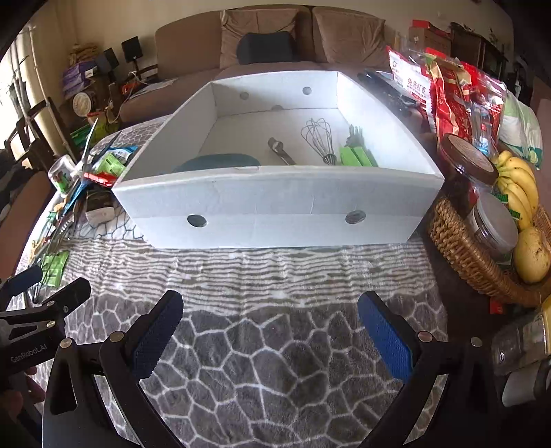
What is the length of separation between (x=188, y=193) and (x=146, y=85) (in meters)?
1.535

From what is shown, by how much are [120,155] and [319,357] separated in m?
0.534

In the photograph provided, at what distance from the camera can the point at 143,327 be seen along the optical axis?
0.071m

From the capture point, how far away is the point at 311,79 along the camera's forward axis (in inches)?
15.37

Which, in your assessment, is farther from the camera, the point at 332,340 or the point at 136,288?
the point at 136,288

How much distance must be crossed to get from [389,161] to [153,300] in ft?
1.095

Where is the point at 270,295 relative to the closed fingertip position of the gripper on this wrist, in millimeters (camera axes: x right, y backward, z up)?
(-1, -70, -28)

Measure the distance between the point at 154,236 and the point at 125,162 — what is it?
293 millimetres

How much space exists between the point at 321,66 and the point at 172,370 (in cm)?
142.5

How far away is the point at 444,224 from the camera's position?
0.177m

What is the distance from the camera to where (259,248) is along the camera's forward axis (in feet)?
0.768

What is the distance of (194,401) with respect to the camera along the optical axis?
0.439 ft

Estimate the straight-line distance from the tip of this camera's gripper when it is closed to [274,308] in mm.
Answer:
73

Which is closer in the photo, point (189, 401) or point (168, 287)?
point (189, 401)

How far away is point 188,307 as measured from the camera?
0.194 meters

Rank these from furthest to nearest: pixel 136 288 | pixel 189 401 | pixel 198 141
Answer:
pixel 198 141 → pixel 136 288 → pixel 189 401

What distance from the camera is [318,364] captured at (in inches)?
6.05

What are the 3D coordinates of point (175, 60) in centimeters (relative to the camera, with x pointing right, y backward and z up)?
(-71.0, -108.7, 126.0)

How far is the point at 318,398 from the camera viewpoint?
5.27 inches

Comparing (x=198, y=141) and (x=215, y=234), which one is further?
(x=198, y=141)

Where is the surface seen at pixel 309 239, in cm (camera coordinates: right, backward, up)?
(4.0, -21.5, -1.1)

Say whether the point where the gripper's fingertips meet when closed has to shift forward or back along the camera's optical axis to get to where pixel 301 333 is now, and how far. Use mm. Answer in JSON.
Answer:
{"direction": "forward", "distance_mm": 44}

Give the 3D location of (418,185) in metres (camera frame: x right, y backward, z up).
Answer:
(0.125, -0.145, 0.037)

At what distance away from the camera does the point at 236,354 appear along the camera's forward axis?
0.541 feet

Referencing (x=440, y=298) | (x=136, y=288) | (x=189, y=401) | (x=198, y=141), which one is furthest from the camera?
(x=198, y=141)

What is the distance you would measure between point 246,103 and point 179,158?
10.14 inches

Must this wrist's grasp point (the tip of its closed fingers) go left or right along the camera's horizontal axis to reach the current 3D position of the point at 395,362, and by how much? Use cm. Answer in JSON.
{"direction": "right", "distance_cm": 5.0}
